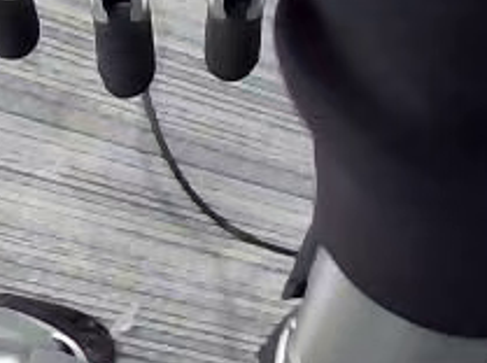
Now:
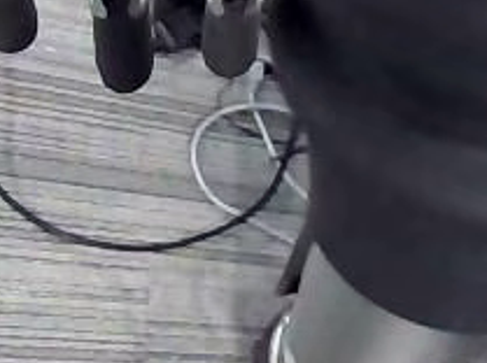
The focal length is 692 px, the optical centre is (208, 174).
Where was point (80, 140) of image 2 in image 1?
[260, 139]
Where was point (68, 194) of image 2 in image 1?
[244, 192]
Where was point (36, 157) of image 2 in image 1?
[218, 150]
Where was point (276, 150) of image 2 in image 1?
hidden
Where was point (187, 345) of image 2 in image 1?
out of view
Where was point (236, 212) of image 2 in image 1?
hidden
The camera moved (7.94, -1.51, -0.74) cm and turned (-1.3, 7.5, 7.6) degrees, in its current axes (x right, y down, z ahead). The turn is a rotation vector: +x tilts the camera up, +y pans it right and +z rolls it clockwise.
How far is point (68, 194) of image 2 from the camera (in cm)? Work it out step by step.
In image 1: (244, 192)
Lens distortion: small
Corrected for the turn = (244, 192) rotated by (1.3, -7.5, -7.6) degrees = (155, 177)
Parallax in x = 155 - 68 = 87 px
Pixels from centre = 155 - 208 = -53 px
Depth = (focal length × move right - pixels from centre × move ahead) / parallax = (692 × 7.94 - (-53) × (-0.74)) / 87 = (5494.48 - 39.22) / 87 = 5455.26 / 87 = 62.7 cm
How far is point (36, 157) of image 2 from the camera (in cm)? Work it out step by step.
In image 1: (218, 150)
Lens distortion: small
Corrected for the turn = (218, 150) rotated by (1.3, -7.5, -7.6) degrees = (123, 139)
Parallax in x = 123 - 36 = 87 px
Pixels from centre = 123 - 208 = -85 px
Depth = (focal length × move right - pixels from centre × move ahead) / parallax = (692 × 7.94 - (-85) × (-0.74)) / 87 = (5494.48 - 62.9) / 87 = 5431.58 / 87 = 62.4 cm
